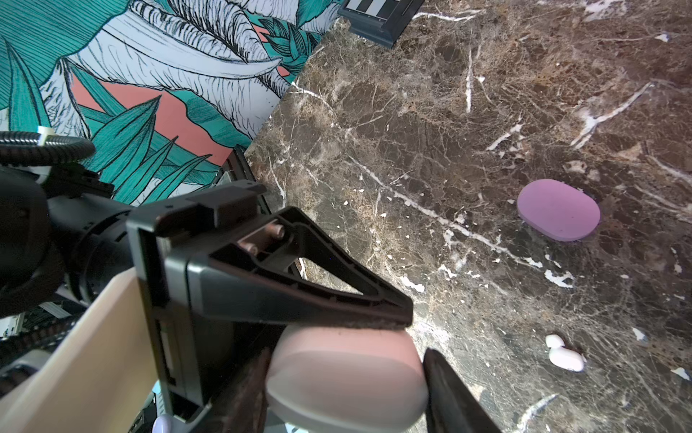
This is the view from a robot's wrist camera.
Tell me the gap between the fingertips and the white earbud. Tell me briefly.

Around 8.6 inches to the white earbud.

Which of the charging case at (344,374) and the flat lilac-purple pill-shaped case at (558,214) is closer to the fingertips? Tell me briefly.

Should be the charging case.

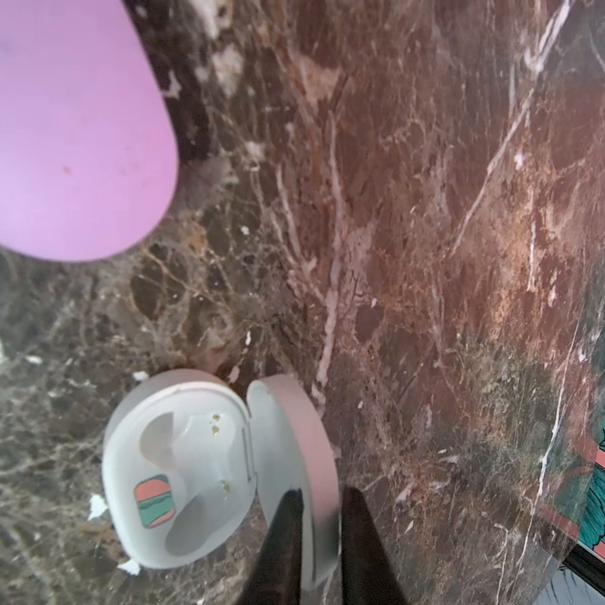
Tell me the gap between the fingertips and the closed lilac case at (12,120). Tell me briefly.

Around 4.0 inches to the closed lilac case at (12,120).

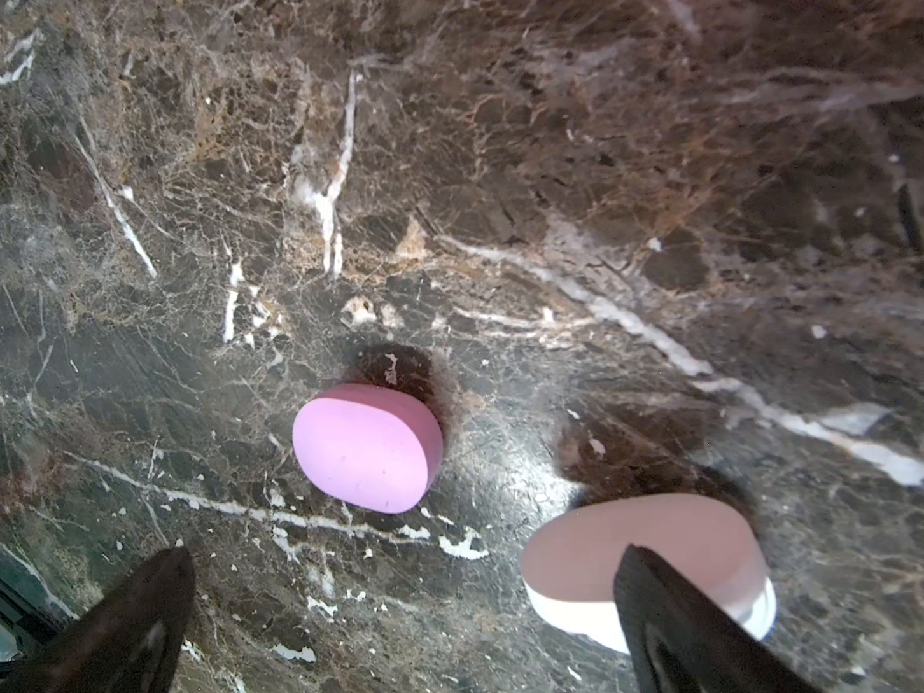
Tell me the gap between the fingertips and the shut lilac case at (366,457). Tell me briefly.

Around 2.6 inches to the shut lilac case.

